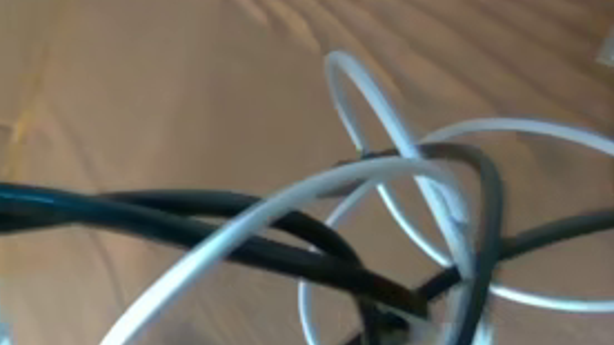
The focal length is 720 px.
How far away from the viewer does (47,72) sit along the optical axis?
32.49 inches

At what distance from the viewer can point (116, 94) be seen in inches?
25.46

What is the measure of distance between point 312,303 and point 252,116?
138mm

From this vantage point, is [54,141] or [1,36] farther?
[1,36]

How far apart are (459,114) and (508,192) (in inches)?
1.82

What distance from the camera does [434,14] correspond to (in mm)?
361

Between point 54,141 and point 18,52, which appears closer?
point 54,141

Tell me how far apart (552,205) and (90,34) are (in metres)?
0.565

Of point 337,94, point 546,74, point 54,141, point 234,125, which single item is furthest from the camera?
point 54,141

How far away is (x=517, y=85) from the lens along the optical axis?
0.316 meters

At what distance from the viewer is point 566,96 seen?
29.8 centimetres

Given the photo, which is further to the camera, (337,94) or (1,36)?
(1,36)

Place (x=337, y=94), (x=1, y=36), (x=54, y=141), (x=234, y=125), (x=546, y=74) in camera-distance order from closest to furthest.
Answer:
1. (x=546, y=74)
2. (x=337, y=94)
3. (x=234, y=125)
4. (x=54, y=141)
5. (x=1, y=36)

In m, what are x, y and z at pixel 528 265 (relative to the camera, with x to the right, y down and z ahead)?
(0.084, 0.037, 0.293)

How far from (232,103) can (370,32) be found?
12.8 cm

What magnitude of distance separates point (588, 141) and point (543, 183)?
22 millimetres

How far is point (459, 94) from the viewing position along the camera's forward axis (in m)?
0.339

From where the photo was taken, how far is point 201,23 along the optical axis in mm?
545

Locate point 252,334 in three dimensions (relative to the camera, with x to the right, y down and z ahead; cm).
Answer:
(-3.3, 9.6, 42.1)

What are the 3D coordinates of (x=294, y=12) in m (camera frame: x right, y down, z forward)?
(-0.010, -0.095, 0.450)

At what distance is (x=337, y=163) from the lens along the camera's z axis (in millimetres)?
392

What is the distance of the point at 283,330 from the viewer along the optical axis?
15.72 inches

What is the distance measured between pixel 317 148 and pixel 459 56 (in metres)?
0.098
